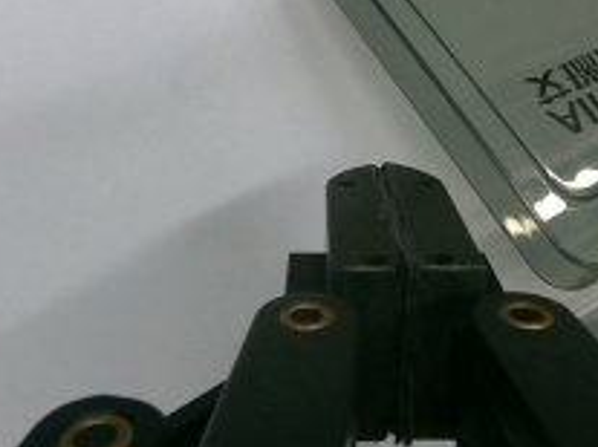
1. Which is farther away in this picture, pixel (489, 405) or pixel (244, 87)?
Farther: pixel (244, 87)
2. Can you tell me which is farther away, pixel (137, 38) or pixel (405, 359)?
It's pixel (137, 38).
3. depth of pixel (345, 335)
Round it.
Depth: 7 centimetres.
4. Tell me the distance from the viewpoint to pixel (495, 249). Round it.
It's 13 centimetres away.
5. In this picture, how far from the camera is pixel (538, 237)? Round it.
Pixel (538, 237) sits about 13 centimetres away.
